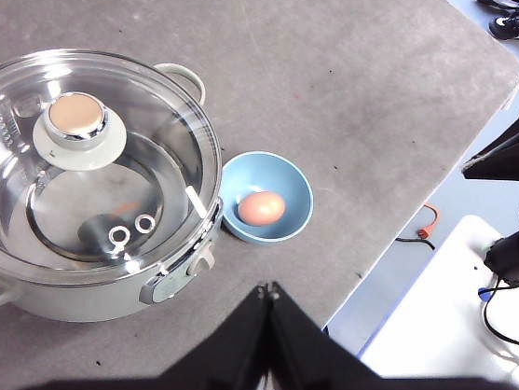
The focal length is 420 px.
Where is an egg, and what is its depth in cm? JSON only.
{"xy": [264, 207], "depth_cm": 49.9}
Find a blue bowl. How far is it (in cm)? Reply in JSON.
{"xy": [253, 172], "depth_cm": 52.2}
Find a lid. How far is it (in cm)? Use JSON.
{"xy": [91, 163], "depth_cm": 34.5}
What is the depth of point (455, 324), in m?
0.556
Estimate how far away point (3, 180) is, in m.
0.404
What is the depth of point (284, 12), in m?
0.722
